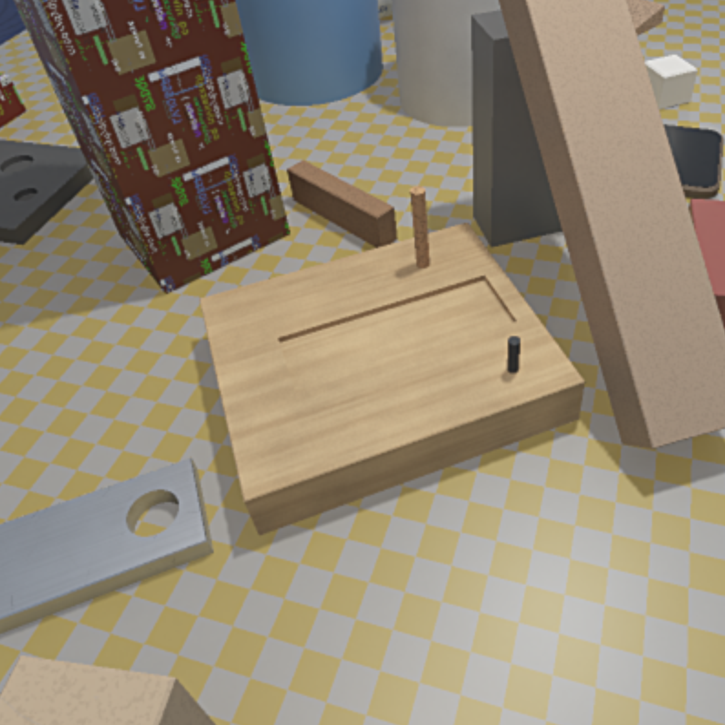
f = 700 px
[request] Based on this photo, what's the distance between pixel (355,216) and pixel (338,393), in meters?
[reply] 0.137
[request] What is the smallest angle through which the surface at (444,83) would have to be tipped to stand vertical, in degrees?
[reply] 0
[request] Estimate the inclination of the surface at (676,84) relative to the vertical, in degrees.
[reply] 1
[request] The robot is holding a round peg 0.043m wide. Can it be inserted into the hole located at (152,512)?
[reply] No
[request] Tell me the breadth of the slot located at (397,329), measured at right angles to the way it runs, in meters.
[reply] 0.035
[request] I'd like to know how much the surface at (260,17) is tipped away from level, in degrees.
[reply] 89
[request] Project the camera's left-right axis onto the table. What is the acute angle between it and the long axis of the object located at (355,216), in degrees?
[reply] 46
